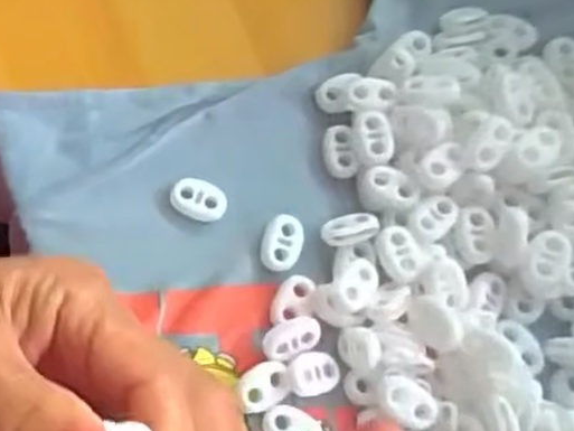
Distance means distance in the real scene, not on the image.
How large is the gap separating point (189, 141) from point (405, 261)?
9.7 centimetres

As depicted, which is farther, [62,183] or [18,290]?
[62,183]

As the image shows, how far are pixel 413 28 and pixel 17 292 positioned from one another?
0.22 m

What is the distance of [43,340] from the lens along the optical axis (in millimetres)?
227

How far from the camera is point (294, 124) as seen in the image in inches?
14.30

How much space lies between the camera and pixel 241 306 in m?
0.33

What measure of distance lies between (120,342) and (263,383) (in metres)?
0.10

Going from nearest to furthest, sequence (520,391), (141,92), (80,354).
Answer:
(80,354)
(520,391)
(141,92)

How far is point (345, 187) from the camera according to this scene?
0.36 meters

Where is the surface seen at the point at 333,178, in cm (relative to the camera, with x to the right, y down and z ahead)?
(1.7, -1.5, 35.8)

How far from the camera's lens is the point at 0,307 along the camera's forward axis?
0.23 meters

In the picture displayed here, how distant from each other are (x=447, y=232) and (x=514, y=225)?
0.02 metres

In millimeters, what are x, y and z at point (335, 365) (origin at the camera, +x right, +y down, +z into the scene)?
(16, 56, 328)

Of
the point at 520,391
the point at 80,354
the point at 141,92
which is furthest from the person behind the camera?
the point at 141,92

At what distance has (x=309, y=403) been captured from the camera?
32.4 cm

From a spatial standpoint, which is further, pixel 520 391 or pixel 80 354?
pixel 520 391

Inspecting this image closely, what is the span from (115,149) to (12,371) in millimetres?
150

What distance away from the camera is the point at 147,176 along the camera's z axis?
13.47 inches

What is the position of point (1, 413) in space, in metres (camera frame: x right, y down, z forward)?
(-0.070, 0.049, 0.201)

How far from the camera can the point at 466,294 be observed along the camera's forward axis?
34.3 centimetres

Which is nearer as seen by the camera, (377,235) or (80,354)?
(80,354)

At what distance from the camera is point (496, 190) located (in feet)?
1.18

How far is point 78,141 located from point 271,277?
96 millimetres
